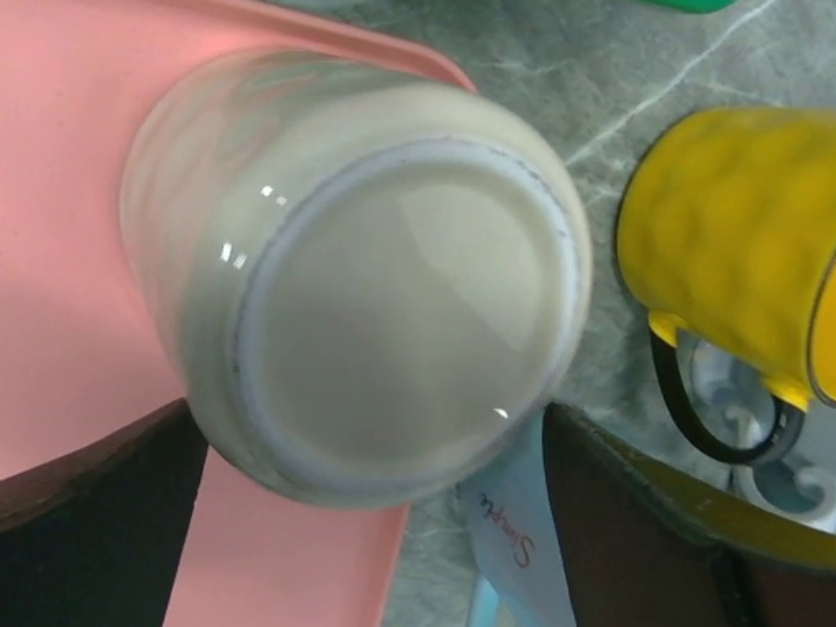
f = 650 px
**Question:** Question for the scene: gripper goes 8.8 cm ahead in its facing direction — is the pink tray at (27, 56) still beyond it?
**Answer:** nope

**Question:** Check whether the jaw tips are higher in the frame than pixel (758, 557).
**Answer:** yep

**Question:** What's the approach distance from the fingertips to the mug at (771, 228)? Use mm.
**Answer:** 62 mm

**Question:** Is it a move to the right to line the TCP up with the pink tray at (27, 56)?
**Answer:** nope

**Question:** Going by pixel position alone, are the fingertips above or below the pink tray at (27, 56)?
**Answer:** below

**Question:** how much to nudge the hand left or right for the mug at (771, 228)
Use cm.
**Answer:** 11.3 cm to the right

